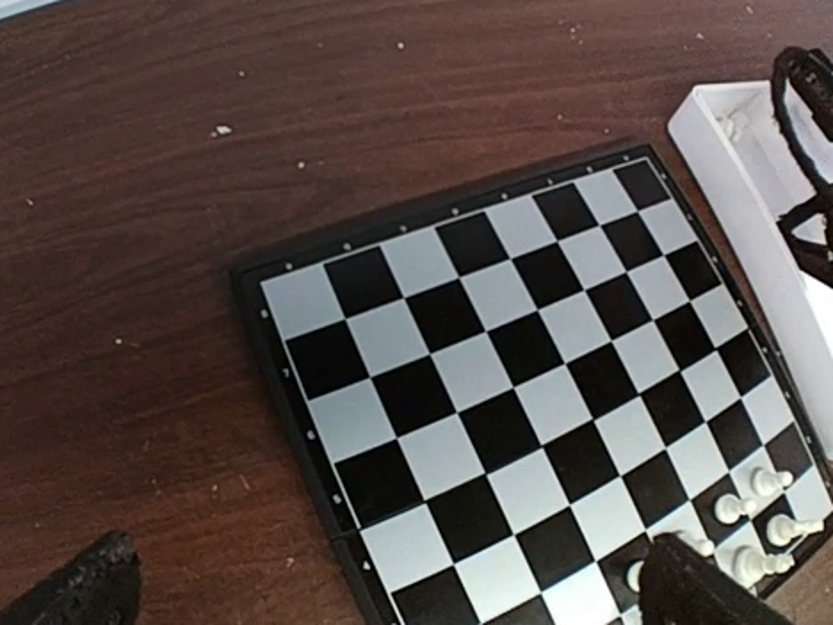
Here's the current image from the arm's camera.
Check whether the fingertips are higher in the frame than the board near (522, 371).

no

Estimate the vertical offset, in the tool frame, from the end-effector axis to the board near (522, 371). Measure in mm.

81 down

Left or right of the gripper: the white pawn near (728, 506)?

right

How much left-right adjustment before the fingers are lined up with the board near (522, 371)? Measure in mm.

64 to the right

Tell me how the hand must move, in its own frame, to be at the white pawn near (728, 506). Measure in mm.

179 to the right / 139 down / 128 forward

